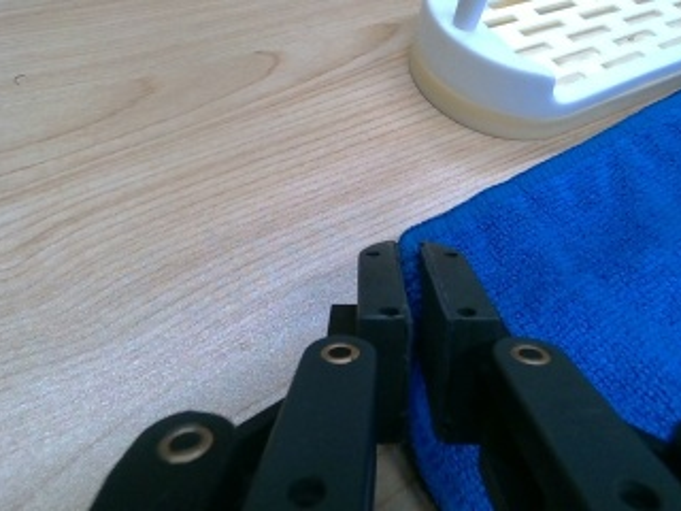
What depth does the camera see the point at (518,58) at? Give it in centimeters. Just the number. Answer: 13.1
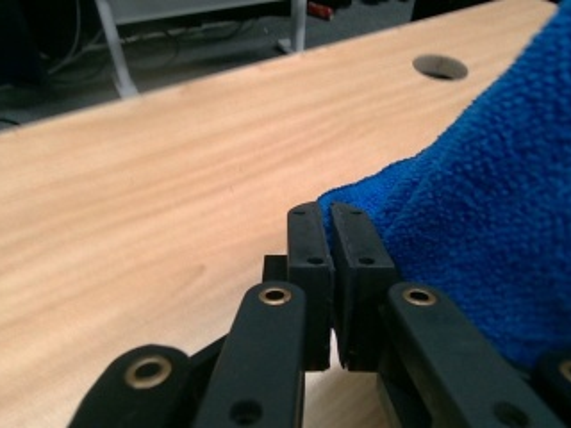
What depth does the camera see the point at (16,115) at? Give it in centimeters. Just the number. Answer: 135.7
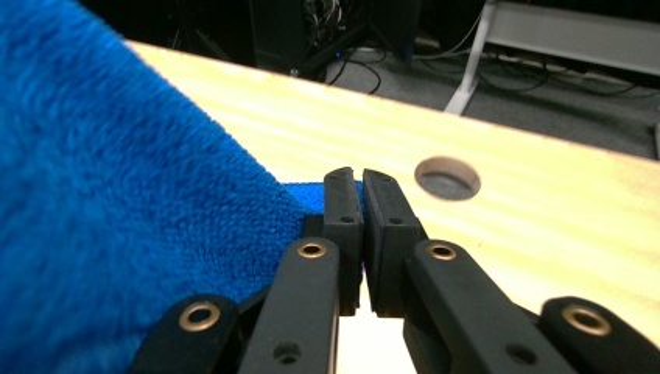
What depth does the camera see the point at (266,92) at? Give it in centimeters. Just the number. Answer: 35.7
